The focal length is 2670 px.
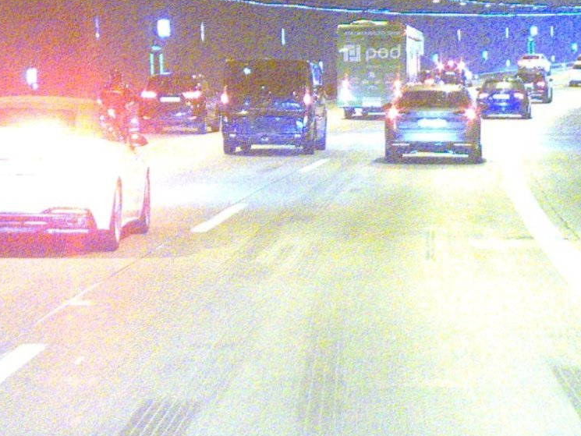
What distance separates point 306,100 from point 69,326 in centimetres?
3637

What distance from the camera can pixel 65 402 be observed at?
1271cm

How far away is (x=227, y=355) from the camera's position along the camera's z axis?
1498cm

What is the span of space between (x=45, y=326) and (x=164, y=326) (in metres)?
0.74

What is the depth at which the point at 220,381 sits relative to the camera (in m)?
13.7

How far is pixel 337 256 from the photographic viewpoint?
23441mm

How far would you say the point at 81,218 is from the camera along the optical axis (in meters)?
22.3

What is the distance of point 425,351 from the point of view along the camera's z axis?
15240 mm

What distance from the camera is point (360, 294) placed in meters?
19.1

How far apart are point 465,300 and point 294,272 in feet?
9.97

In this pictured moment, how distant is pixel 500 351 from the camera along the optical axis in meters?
15.3

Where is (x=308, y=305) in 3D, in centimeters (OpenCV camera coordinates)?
(12, 59, 1827)

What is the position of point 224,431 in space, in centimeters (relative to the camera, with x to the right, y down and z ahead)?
(-29, 93, 1170)

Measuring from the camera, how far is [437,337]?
16105 millimetres

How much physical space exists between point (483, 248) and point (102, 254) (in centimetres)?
364

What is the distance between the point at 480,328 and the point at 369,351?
1.61 m

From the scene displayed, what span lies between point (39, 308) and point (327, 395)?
510 cm

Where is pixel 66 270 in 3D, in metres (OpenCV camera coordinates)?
(-1.78, 0.41, 21.33)
